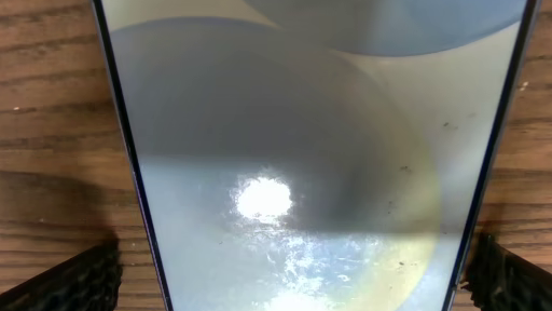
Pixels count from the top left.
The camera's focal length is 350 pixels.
The in-plane displacement between the gripper axis and the phone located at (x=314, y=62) amounts to 0.6 cm to the right and 5.7 cm up.
